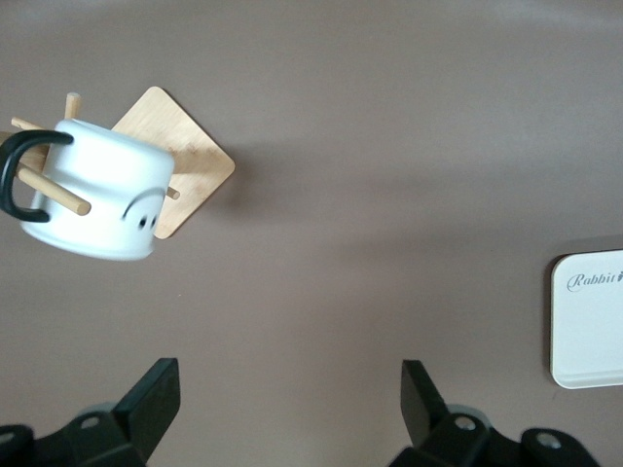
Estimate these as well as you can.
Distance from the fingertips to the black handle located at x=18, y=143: 233 millimetres.
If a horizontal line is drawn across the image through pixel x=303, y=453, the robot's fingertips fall above it.
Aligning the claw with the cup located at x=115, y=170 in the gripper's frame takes 136 millimetres to the left and 101 millimetres up.
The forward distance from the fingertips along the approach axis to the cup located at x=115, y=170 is 119 millimetres.
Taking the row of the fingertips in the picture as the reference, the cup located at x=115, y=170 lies above it.
